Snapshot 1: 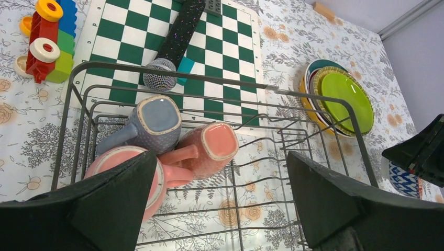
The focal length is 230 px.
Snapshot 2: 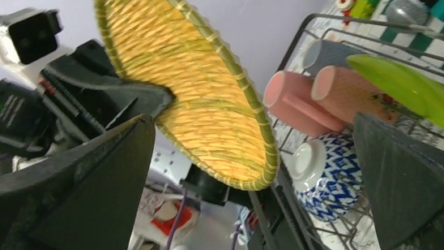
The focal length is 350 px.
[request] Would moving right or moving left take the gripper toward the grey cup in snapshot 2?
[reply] Right.
